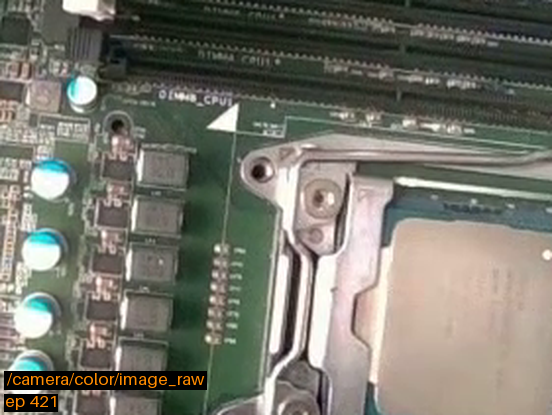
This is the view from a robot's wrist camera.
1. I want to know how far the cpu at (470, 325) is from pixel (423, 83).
About 5.4cm
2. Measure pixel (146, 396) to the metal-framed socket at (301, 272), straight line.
About 4.2cm
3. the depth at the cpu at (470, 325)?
About 17.5cm
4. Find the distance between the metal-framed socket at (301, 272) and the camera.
About 17.2cm
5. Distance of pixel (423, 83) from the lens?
About 18.0cm
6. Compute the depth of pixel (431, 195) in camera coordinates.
About 17.8cm
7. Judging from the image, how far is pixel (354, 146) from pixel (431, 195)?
About 2.0cm
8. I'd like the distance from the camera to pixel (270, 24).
About 17.4cm
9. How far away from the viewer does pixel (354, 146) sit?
About 17.8cm
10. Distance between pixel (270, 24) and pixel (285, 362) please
About 7.5cm
